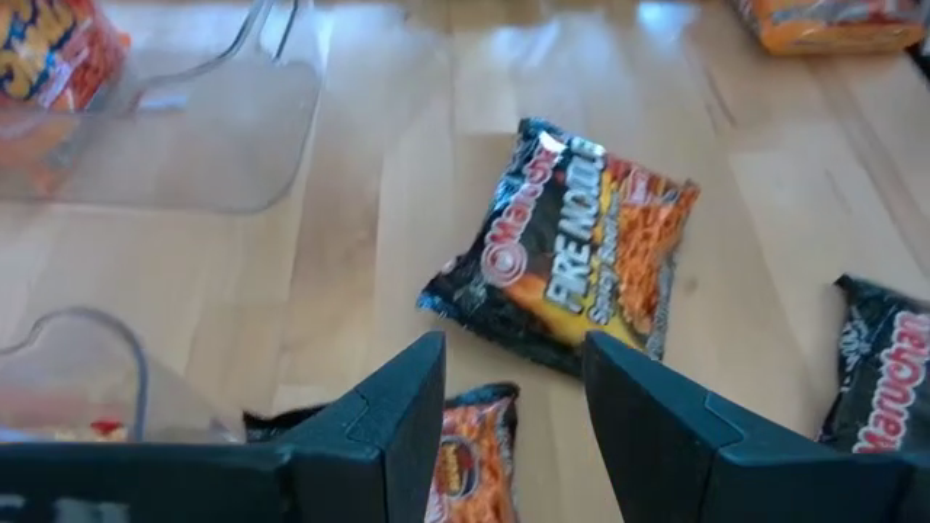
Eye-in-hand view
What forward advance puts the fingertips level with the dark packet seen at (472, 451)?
Something like 0.061 metres.

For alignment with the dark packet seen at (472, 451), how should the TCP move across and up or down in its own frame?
Go 0.009 metres to the left and 0.084 metres down.

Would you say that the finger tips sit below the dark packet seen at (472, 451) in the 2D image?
No.

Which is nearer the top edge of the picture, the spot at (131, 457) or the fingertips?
The fingertips are closer to the top edge than the spot at (131, 457).

